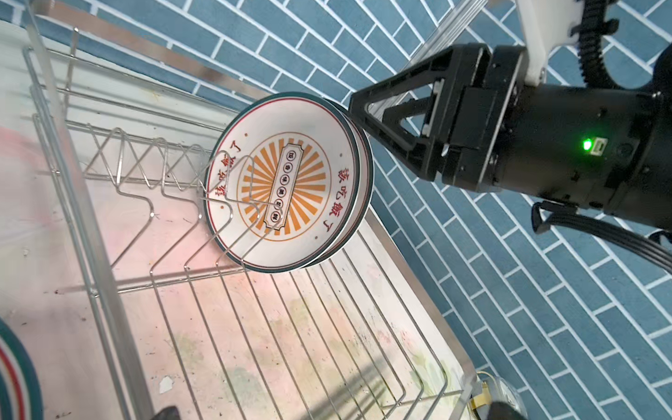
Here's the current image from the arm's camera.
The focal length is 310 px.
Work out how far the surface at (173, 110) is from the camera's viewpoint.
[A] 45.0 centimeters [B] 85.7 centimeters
[A] 45.0 centimeters
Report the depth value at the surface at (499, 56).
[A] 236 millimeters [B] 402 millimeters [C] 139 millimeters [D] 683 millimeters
[C] 139 millimeters
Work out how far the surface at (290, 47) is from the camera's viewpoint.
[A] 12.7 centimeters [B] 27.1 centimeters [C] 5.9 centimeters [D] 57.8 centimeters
[D] 57.8 centimeters
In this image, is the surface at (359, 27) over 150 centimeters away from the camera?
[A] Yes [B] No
[B] No
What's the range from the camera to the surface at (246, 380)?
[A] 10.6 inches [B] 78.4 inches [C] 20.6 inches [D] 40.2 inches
[A] 10.6 inches
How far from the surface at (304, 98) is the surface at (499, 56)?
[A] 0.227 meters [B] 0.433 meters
[A] 0.227 meters
